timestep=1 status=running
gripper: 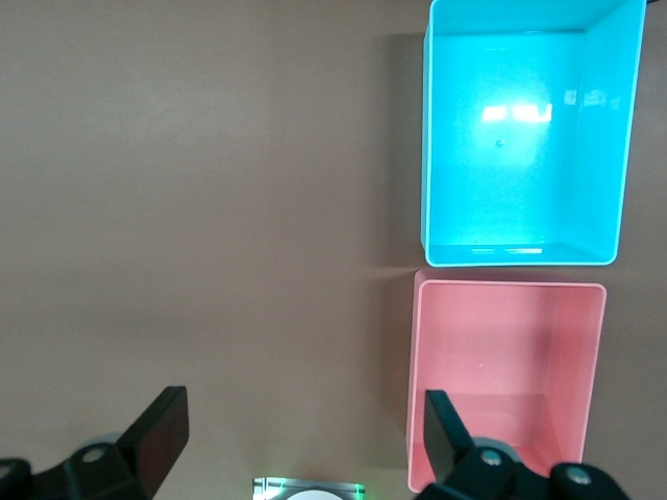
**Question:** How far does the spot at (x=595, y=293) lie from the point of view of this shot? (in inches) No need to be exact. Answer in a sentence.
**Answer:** The depth is 21 in.

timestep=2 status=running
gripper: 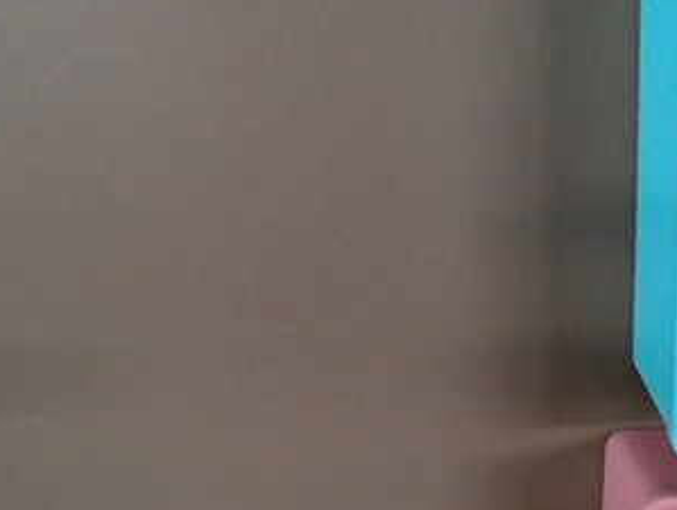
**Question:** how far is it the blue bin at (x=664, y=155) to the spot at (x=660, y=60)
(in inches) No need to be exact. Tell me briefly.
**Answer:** Close to 2 in.

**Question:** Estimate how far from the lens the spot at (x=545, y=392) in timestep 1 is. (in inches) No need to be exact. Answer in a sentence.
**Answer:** That's 25 in.

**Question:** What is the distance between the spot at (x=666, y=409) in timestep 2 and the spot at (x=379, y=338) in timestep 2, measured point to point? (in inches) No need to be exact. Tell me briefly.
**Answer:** Around 6 in, point to point.

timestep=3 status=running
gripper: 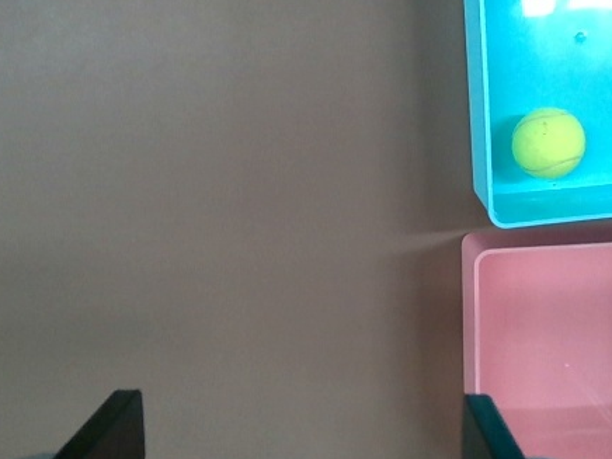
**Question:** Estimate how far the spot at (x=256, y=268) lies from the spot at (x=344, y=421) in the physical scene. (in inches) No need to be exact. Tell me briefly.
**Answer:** Around 8 in, point to point.

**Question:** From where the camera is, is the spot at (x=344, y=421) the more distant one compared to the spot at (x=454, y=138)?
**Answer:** Yes.

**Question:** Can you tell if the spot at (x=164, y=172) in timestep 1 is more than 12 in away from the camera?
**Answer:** Yes.

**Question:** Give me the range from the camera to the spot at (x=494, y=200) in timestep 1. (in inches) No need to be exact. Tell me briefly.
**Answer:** Around 23 in.

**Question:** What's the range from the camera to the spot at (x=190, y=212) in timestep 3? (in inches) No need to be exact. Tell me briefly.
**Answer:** Close to 22 in.

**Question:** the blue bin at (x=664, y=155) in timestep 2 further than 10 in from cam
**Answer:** Yes.

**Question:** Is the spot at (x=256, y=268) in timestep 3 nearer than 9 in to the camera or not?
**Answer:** No.

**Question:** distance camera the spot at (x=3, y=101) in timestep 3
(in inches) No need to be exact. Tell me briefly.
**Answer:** About 22 in from the camera.

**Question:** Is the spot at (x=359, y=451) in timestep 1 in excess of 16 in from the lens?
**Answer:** Yes.

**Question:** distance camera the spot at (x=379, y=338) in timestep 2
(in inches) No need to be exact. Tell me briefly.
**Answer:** Approximately 19 in.

